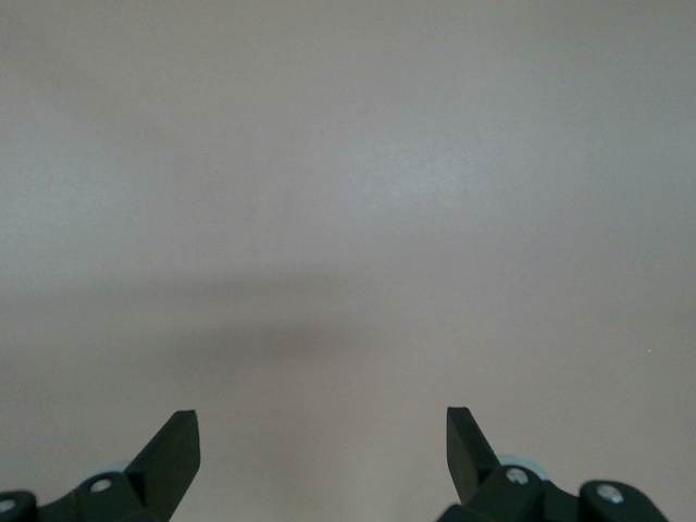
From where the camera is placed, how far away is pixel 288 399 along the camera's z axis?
639 millimetres

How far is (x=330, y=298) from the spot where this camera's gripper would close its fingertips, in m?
0.46

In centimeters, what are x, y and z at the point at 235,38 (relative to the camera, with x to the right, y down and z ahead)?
(-16.2, -31.5, 58.7)

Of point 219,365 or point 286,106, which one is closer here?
point 286,106

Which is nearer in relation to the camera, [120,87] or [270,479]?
[120,87]

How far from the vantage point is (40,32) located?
589 mm

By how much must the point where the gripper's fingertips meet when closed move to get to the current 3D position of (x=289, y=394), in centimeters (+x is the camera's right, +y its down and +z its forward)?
(-8.2, 14.0, 47.5)

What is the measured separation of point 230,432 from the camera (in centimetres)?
64.5

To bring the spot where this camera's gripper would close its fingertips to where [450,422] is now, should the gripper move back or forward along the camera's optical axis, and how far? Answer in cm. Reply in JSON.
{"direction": "back", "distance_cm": 2.3}

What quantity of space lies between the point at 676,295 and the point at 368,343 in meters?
0.46

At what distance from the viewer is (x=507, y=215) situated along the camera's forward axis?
609 mm

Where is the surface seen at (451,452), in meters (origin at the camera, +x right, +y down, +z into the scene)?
(0.034, 0.064, 0.140)

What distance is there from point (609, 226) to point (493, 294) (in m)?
0.20

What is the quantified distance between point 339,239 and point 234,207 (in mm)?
160

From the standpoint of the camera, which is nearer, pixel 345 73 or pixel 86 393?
pixel 345 73

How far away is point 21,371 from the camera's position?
0.64 m

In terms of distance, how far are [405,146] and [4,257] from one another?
612 millimetres

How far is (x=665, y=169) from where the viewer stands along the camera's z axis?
1.965ft

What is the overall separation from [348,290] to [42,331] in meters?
0.47

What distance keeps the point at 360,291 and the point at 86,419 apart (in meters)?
0.47

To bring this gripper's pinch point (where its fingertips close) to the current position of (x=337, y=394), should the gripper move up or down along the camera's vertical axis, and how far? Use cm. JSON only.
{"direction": "down", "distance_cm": 14.0}

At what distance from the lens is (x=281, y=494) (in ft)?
2.15

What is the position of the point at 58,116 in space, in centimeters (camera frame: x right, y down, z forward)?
(-42.1, -21.0, 60.0)

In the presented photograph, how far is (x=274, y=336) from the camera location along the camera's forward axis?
0.63 m

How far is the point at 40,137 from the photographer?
603mm
